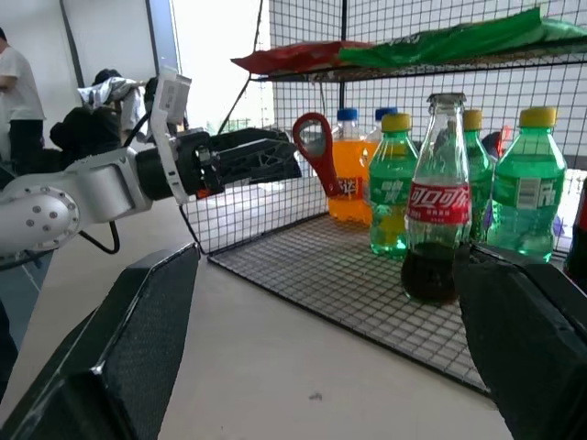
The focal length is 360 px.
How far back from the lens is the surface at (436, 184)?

I'd estimate 30.0 centimetres.

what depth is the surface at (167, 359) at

Around 7.7 centimetres.

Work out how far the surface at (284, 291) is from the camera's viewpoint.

Roughly 35.0 centimetres from the viewpoint.

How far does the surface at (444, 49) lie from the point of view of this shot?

24.6 centimetres, roughly.

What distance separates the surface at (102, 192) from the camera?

It's roughly 30.5 centimetres from the lens.

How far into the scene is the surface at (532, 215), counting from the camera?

Maybe 33.9 centimetres.

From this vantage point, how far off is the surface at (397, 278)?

It's 36.9 centimetres away.

